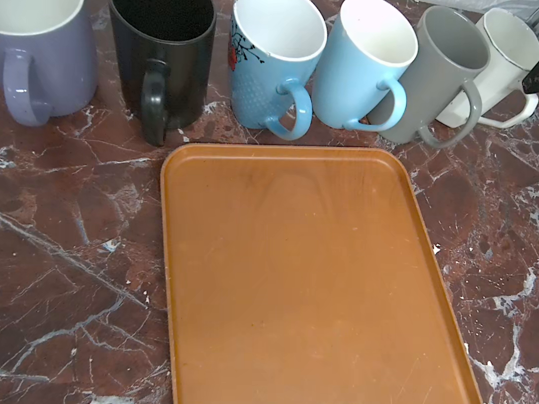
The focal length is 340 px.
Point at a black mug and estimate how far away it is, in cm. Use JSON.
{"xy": [161, 4], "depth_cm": 29.3}
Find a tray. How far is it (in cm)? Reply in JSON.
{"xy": [312, 318], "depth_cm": 30.6}
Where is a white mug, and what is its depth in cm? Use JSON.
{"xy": [517, 51], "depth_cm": 38.5}
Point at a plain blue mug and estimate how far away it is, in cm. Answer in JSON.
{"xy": [352, 82], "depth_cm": 32.9}
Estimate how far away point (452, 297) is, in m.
0.37
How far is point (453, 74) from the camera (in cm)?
32.7
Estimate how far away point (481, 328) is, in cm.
36.3
